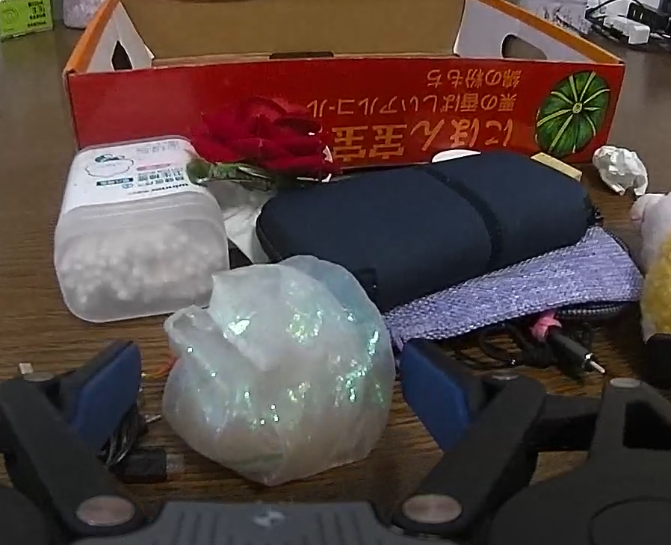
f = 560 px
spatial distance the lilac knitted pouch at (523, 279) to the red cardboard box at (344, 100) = 12.9 cm.
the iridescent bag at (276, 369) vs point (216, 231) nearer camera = The iridescent bag at (276, 369).
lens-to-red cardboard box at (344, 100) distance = 26.9 cm.
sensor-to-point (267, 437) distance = 12.8 cm.
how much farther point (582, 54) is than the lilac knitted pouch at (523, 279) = 13.6 cm.
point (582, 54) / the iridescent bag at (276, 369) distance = 32.8 cm.
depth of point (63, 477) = 6.4 cm.
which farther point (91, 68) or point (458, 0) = Point (458, 0).
